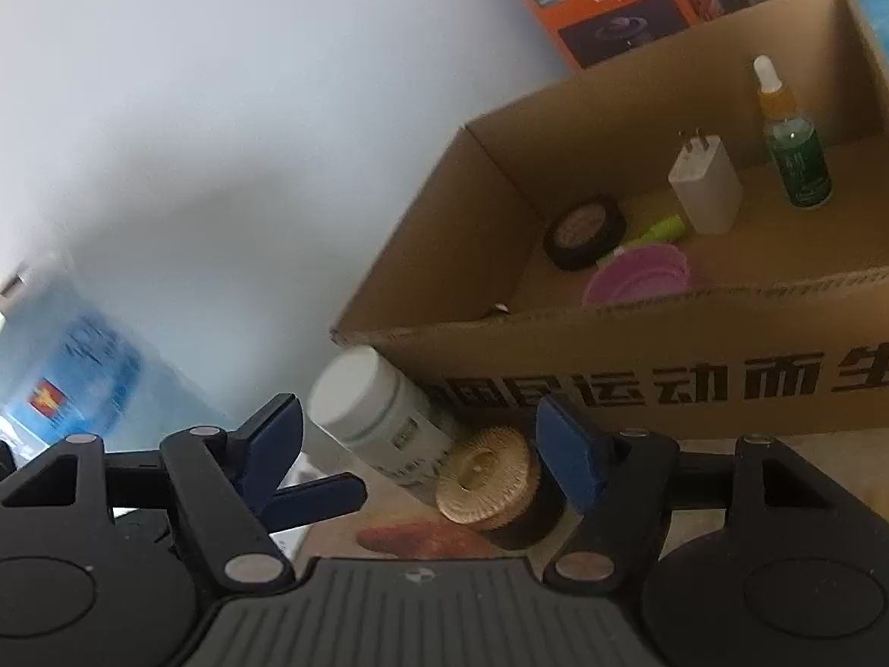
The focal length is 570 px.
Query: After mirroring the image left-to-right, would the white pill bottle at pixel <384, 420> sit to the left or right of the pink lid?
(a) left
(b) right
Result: (b)
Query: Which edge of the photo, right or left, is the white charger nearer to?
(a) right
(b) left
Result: (a)
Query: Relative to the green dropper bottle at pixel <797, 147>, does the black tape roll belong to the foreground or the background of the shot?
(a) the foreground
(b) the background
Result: (b)
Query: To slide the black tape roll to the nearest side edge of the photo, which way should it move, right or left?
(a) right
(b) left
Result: (a)
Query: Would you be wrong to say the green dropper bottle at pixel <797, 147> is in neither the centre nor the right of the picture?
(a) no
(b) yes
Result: (b)
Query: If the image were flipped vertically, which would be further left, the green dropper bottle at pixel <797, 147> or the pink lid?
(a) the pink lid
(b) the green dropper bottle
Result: (a)
